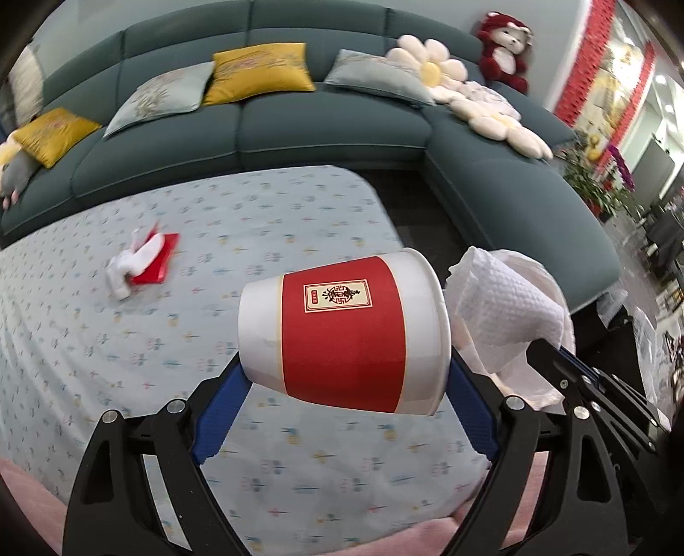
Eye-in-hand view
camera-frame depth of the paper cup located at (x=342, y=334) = 9.9 centimetres
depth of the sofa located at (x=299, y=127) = 73.7 centimetres
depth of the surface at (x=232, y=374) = 9.1 centimetres
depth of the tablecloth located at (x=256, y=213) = 38.5 centimetres
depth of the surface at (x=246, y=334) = 9.7 centimetres
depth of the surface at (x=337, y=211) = 40.7 centimetres
